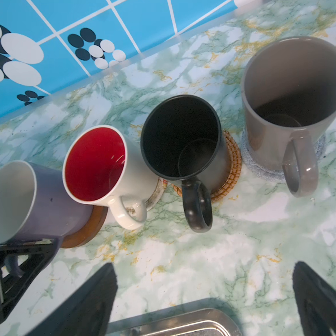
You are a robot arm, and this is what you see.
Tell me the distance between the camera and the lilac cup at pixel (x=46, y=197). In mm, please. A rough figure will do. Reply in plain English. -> It's 242 mm away.
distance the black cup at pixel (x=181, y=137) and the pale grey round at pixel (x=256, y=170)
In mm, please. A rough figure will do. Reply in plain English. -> Roughly 105 mm.
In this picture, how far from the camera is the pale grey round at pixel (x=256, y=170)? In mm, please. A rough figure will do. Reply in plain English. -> It's roughly 234 mm from the lens.
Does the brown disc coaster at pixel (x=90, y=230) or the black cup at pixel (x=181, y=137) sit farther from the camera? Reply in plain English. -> The farther one is the brown disc coaster.
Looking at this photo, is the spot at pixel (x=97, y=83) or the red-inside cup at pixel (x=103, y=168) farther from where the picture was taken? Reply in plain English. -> The farther one is the spot at pixel (x=97, y=83).
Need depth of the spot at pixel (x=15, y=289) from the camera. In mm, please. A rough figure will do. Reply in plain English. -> It's about 234 mm away.
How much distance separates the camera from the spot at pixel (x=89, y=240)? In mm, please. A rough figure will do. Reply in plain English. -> Roughly 316 mm from the viewpoint.
